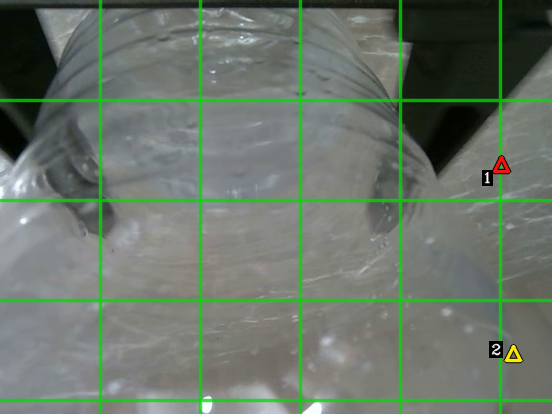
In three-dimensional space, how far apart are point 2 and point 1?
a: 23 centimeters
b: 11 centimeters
a: 23 centimeters
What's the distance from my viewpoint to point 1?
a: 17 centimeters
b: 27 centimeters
b: 27 centimeters
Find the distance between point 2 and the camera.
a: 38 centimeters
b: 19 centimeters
a: 38 centimeters
